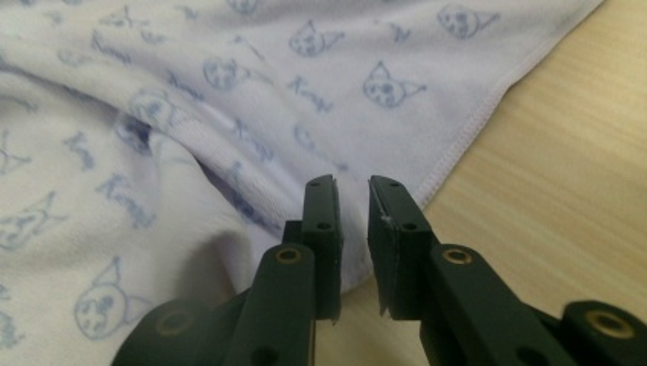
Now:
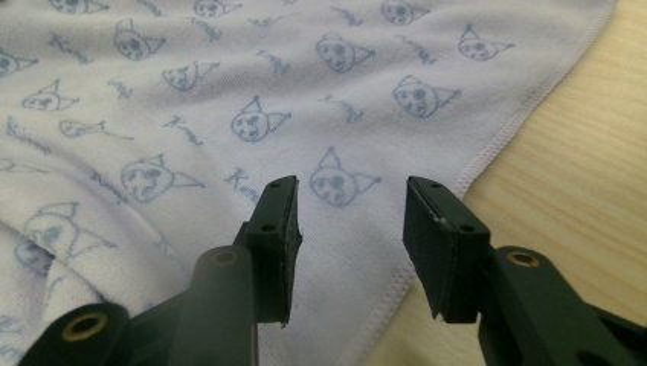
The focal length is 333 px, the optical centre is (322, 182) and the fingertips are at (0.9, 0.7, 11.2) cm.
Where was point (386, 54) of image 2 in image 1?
out of view
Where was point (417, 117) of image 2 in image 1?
[458, 38]
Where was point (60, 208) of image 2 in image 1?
[155, 91]
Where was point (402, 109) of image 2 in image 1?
[445, 30]
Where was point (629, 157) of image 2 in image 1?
out of view
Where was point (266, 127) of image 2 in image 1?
[321, 44]
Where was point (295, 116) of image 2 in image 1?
[347, 36]
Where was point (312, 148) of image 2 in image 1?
[363, 62]
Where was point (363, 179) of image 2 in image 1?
[410, 86]
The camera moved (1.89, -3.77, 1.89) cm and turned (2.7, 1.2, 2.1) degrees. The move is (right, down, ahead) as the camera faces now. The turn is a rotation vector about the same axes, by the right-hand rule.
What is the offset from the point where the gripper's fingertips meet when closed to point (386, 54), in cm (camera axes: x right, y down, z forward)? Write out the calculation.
In image 1: out of view, so can't triangulate
Estimated depth ≈ 17.8 cm
Right of the camera = (x − centre x) × depth / focal length = (386 − 322) × 17.8 / 333 = 3.4 cm
Down from the camera = (y − centre y) × depth / focal length = (54 − 182) × 17.8 / 333 = -6.8 cm
From the fingertips = (right, down, depth) − fingertips = (3.4, -6.8, 17.8) − (0.9, 0.7, 11.2) = (2.5, -7.5, 6.6) cm
Between the fingers? no
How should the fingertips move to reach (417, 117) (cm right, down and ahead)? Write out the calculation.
In image 1: (458, 38)
Lens distortion: small
Without the rotation = (458, 38) rotated by (-2.7, -1.2, -2.1) degrees = (443, 53)
Parallax in y = 53 − 117 = -64 px
Pixels from centre = 53 − 182 = -129 px
Depth = (focal length × move down − pixels from centre × move ahead) / parallax = (333 × (-3.77) − (-129) × 1.89) / (-64) = (-1255.41 − (-243.81)) / (-64) = -1011.6 / (-64) = 15.8 cm
Right of the camera = (x − centre x) × depth / focal length = (417 − 322) × 15.8 / 333 = 4.5 cm
Down from the camera = (y − centre y) × depth / focal length = (117 − 182) × 15.8 / 333 = -3.1 cm
From the fingertips = (right, down, depth) − fingertips = (4.5, -3.1, 15.8) − (0.9, 0.7, 11.2) = (3.6, -3.8, 4.6) cm
Between the fingers? no
